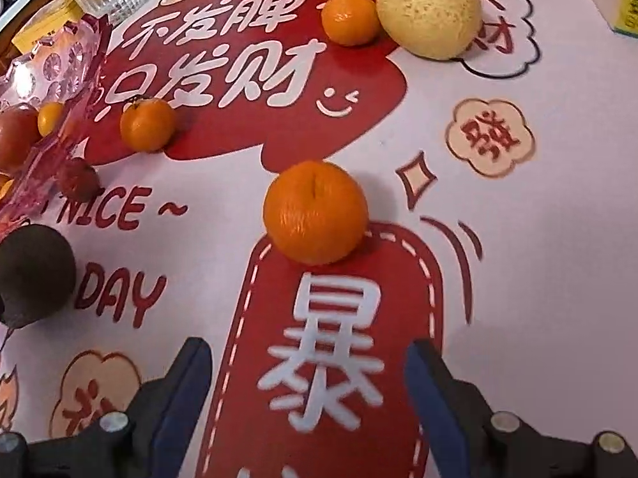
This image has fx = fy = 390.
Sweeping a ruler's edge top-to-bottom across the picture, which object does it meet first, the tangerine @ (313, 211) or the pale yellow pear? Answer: the pale yellow pear
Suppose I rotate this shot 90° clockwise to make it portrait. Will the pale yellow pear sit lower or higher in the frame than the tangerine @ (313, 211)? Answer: lower
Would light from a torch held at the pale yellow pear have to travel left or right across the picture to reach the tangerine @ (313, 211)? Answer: left
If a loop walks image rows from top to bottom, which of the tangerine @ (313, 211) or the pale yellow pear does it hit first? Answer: the pale yellow pear
